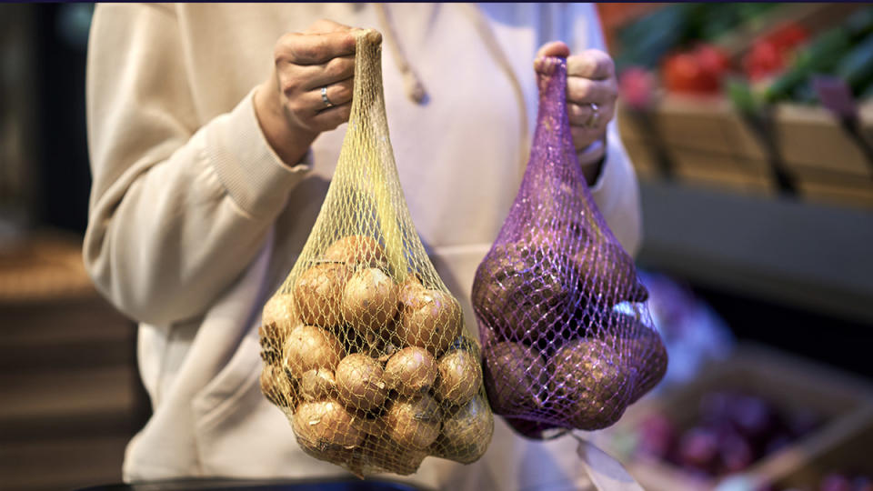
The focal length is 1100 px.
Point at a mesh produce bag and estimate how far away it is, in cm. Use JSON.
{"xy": [373, 318], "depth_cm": 90.2}
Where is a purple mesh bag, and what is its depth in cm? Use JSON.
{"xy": [562, 295], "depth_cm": 95.6}
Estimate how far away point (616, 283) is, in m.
0.993
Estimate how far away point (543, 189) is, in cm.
99.8
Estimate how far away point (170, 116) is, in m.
1.112
